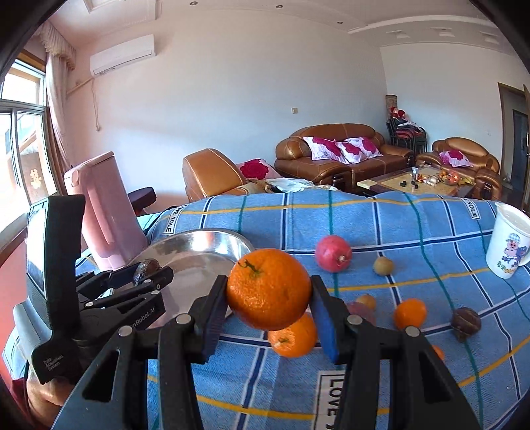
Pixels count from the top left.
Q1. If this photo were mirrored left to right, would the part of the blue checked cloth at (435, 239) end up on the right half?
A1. no

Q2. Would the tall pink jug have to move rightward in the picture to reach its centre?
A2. yes

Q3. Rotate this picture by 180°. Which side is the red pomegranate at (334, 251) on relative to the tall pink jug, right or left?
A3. left

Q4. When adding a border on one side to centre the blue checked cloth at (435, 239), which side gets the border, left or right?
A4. right

